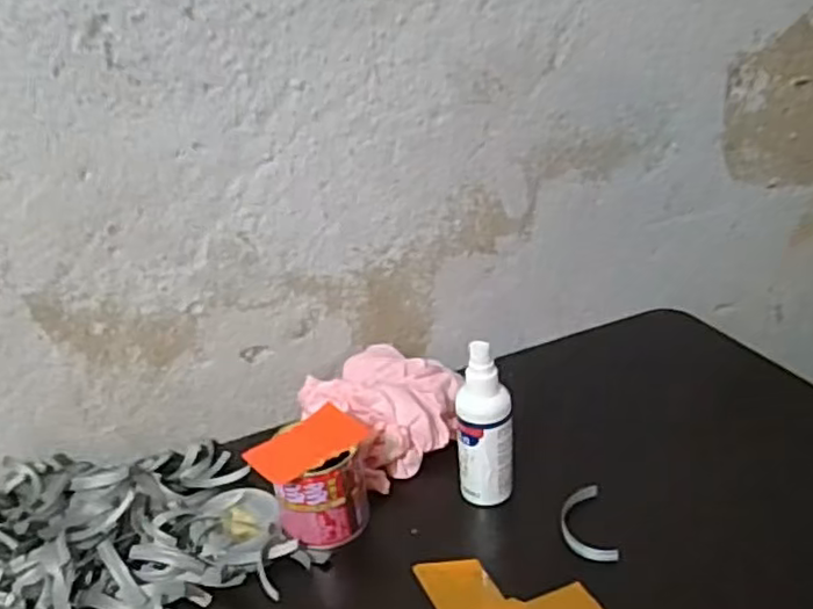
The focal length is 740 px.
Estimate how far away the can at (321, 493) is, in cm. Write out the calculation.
Endpoints: (283, 528), (366, 488)
True size: about 6.6 cm
Size in pixels = sqrt((366 - 283)^2 + (528 - 488)^2) = 92 px
Distance from the camera = focal length * true size / size in pixels = 740 * 6.6 / 92 = 53.1 cm
